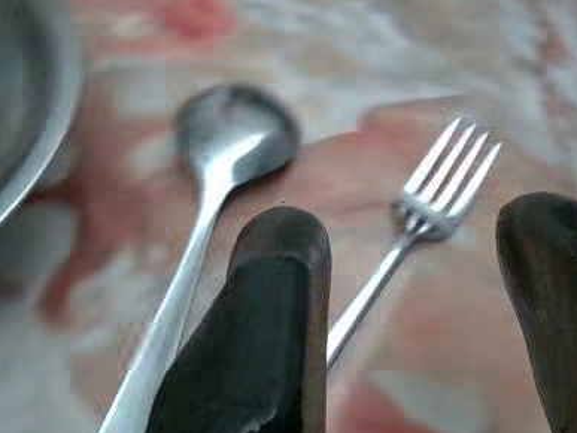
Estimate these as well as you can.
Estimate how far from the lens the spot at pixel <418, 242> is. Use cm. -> ~20.0 cm
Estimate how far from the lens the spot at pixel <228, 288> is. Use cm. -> ~7.9 cm
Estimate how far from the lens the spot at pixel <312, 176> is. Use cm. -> ~21.0 cm
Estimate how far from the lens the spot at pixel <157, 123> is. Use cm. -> ~21.2 cm
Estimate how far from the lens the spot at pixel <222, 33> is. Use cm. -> ~26.1 cm
